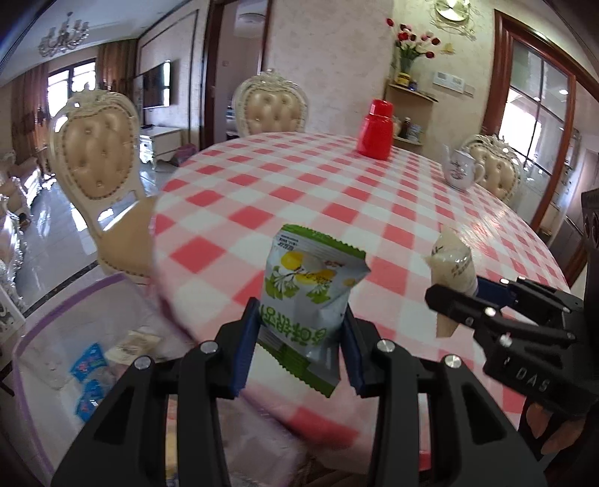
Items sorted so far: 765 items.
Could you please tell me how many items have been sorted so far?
So far, 765 items have been sorted.
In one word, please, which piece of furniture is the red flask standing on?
Table
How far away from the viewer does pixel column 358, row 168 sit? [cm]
65.8 cm
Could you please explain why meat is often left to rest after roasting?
Resting helps the meat keep its juices when it is carved.
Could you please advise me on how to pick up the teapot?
Gently, by its handle
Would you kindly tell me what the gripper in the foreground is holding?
It is holding a small green and white packet with yellow fruit pictured on it.
